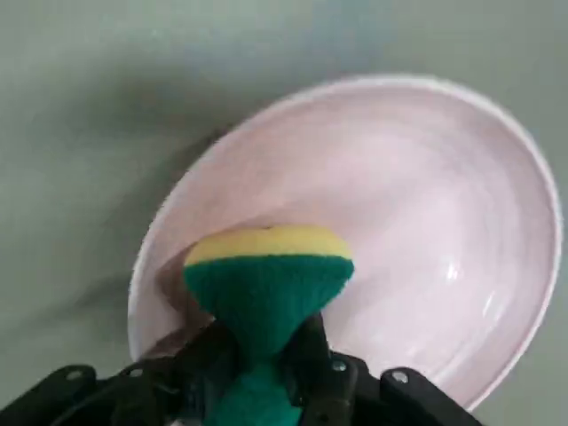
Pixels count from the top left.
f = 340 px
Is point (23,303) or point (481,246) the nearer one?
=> Point (23,303).
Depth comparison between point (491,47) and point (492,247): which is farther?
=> Point (492,247).
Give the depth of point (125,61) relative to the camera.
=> 121 mm.
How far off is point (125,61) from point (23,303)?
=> 108 mm.
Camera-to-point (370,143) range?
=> 146 mm.
